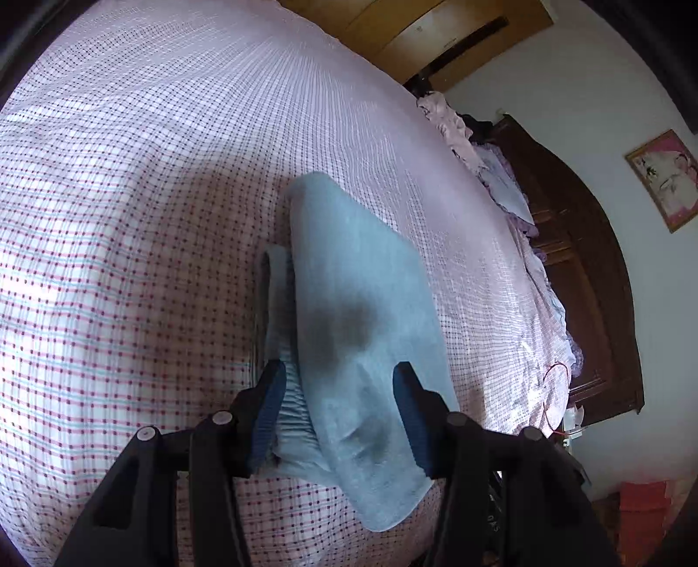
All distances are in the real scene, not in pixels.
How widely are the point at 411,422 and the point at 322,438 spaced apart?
0.224ft

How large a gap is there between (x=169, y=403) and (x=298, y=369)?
77mm

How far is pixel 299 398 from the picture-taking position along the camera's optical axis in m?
0.148

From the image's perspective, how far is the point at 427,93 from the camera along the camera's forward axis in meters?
1.266

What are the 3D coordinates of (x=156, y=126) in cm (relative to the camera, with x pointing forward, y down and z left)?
(14.5, -13.9, 14.6)

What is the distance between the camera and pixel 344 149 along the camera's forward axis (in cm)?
31.2

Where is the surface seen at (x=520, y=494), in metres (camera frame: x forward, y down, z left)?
(0.045, 0.052, -0.049)

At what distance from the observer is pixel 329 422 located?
0.139 m

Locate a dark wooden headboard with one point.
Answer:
[579, 261]

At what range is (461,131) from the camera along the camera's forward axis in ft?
3.811

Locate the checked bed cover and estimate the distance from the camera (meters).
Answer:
[131,217], 0.121 meters

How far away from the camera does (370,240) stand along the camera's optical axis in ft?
0.629

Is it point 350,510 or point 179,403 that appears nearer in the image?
point 179,403

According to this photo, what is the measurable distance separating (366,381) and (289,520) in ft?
0.322

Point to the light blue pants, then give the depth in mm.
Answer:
(349, 305), 162 mm

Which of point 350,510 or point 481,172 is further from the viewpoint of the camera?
point 481,172

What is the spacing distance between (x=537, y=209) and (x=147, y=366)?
1786 mm

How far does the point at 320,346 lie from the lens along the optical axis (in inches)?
5.87

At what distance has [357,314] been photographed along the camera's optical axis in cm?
16.5

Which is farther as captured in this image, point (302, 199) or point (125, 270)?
point (302, 199)
